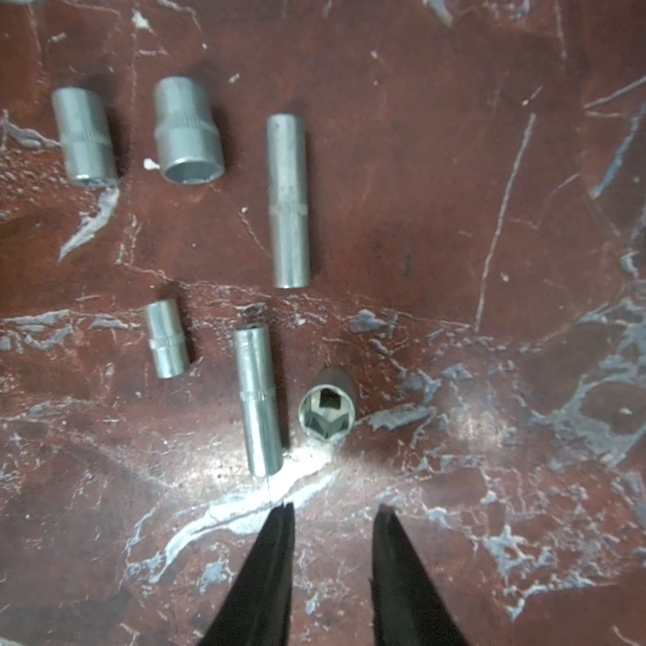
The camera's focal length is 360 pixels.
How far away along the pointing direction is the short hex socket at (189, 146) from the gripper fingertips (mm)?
48
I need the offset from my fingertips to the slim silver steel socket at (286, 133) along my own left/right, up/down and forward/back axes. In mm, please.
left by 14; up by 86; forward by 53
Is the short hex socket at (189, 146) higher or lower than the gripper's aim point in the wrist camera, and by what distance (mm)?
up by 83
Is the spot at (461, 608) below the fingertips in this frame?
yes
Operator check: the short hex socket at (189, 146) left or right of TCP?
left
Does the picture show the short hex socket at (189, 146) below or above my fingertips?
above
